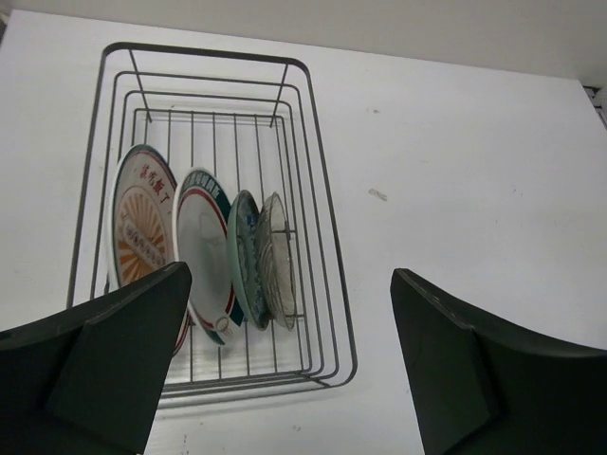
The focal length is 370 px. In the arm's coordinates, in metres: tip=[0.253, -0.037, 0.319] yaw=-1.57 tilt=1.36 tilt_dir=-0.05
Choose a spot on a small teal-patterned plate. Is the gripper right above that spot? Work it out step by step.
Small teal-patterned plate: pixel (245, 277)
Going straight down, the gripper lands at: (236, 368)
Offset right in the picture ≈ -0.006 m, after correcting for the viewing angle (in raw pixels, the point is right of the landing spot)
Offset up in the picture ≈ 0.065 m
Picture right, in the arm's axes = (cos(yaw), sin(yaw)) = (cos(-1.57), sin(-1.57)) = (0.001, -1.000)
Picture up, in the arm's axes = (-sin(yaw), cos(yaw)) = (1.000, 0.001)
Move = offset right * picture right + offset up * picture up = -0.006 * (0.001, -1.000) + 0.065 * (1.000, 0.001) = (0.065, 0.006) m
New position = tip + move = (0.253, -0.037) + (0.065, 0.006) = (0.318, -0.031) m
Length of the move = sqrt(0.065^2 + 0.006^2) = 0.065 m
Lined up (within 0.02 m)? 0.065 >= 0.02, so no
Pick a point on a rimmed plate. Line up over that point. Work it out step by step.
Rimmed plate: pixel (201, 204)
Going straight down, the gripper lands at: (236, 368)
Offset right in the picture ≈ -0.056 m
Offset up in the picture ≈ 0.146 m
Picture right, in the arm's axes = (cos(yaw), sin(yaw)) = (cos(-1.57), sin(-1.57)) = (0.001, -1.000)
Picture up, in the arm's axes = (-sin(yaw), cos(yaw)) = (1.000, 0.001)
Move = offset right * picture right + offset up * picture up = -0.056 * (0.001, -1.000) + 0.146 * (1.000, 0.001) = (0.146, 0.056) m
New position = tip + move = (0.253, -0.037) + (0.146, 0.056) = (0.399, 0.019) m
Length of the move = sqrt(0.146^2 + 0.056^2) = 0.156 m
Lined up already (within 0.02 m)? 0.156 >= 0.02, so no
